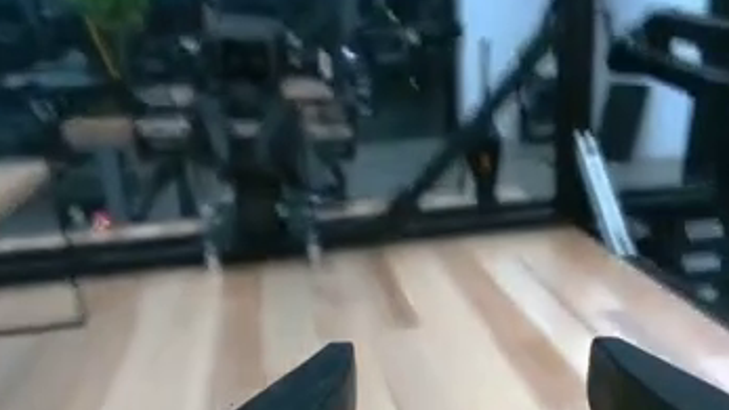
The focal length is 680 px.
What's the range from the camera to pixel <269, 280>? Round it.
~27 inches
What's the range from the camera to pixel <267, 30>? Round it.
~23 inches
What's the range from the camera to pixel <330, 408>? Round it.
~3 inches
What's the range from the camera to pixel <305, 253>? Round it.
~30 inches
What's the range from the camera to pixel <622, 402>? Round it.
~3 inches
